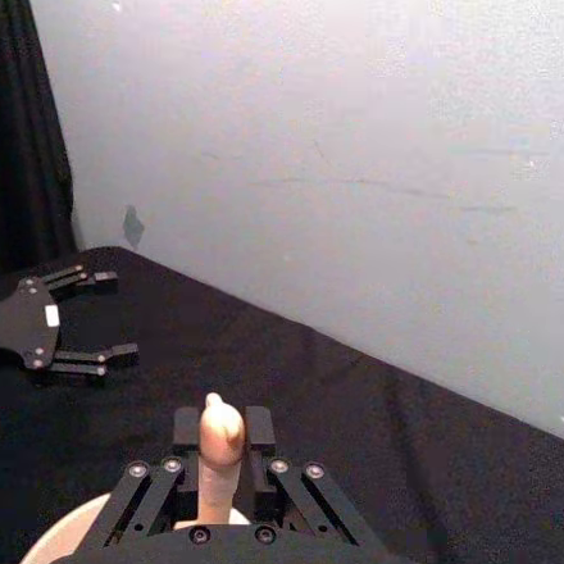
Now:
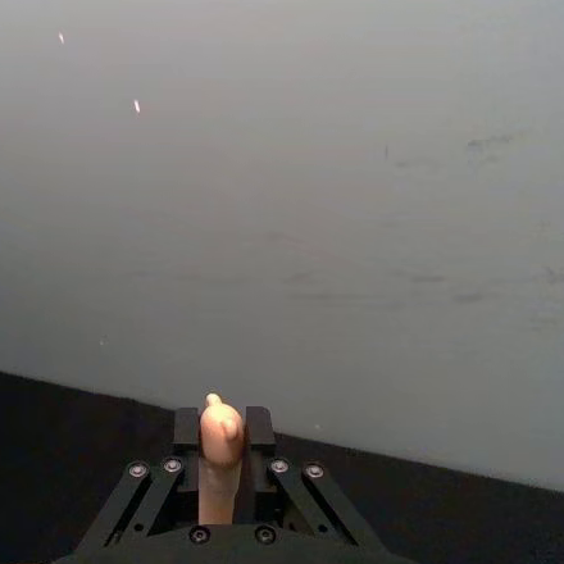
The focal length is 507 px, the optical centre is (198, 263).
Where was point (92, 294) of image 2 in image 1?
[288, 197]
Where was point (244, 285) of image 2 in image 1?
[509, 215]
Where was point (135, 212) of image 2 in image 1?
[372, 100]
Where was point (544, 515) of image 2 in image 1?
out of view
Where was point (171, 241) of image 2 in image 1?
[413, 144]
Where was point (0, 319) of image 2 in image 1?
[175, 211]
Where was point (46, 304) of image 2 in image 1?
[230, 201]
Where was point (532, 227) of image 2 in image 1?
out of view
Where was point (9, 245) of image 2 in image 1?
[201, 129]
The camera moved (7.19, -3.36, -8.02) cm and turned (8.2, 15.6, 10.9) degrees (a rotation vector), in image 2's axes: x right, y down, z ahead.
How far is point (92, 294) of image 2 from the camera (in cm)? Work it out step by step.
Match in image 1: (288, 197)
Lens distortion: small
With the camera's turn undone = (288, 197) rotated by (-8.2, -15.6, -10.9) degrees = (142, 268)
Shift in x = 142 - 92 = 50 px
Pixels from centre = 142 - 198 = -56 px
Depth = (focal length * move right - pixels from centre * move ahead) / shift = (507 * 7.19 - (-56) * (-8.02)) / 50 = (3645.33 - 449.12) / 50 = 3196.21 / 50 = 63.9 cm
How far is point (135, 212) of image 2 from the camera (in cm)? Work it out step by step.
Match in image 1: (372, 100)
Lens distortion: small
With the camera's turn undone = (372, 100) rotated by (-8.2, -15.6, -10.9) degrees = (201, 168)
Shift in x = 201 - 135 = 66 px
Pixels from centre = 201 - 198 = 3 px
Depth = (focal length * move right - pixels from centre * move ahead) / shift = (507 * 7.19 - 3 * (-8.02)) / 66 = (3645.33 - (-24.06)) / 66 = 3669.39 / 66 = 55.6 cm
